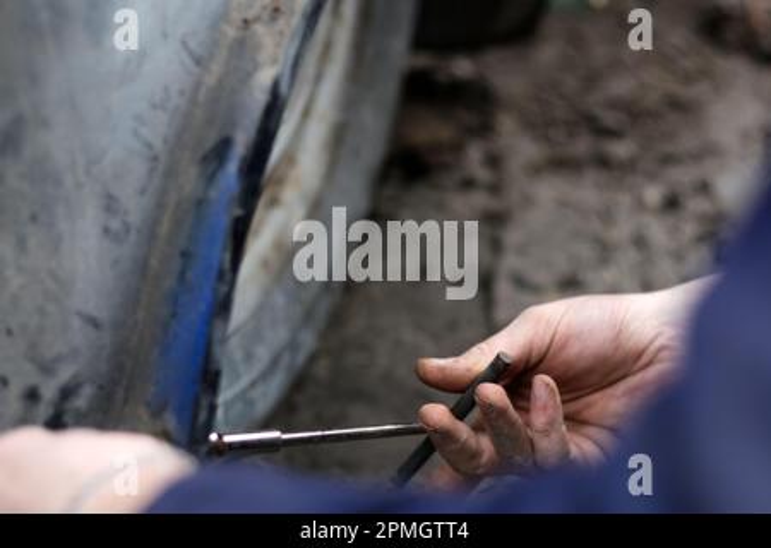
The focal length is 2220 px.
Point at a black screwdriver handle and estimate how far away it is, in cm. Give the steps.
Pixel: (456, 413)
Edge pixels: (394, 483), (508, 355)
Apparent size = sqrt((508 - 394)**2 + (483 - 355)**2) = 171 px
True size ~ 9.8 cm
Distance = focal length * true size / apparent size = 2220 * 9.8 / 171 = 127.2 cm
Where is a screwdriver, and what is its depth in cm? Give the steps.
Pixel: (304, 437)
Edge pixels: (209, 444), (424, 428)
Apparent size = sqrt((424 - 209)**2 + (444 - 428)**2) = 216 px
True size ~ 12.1 cm
Distance = focal length * true size / apparent size = 2220 * 12.1 / 216 = 124.4 cm
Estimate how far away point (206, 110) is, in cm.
136.7
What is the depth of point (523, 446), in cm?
124.9
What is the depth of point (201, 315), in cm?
133.9
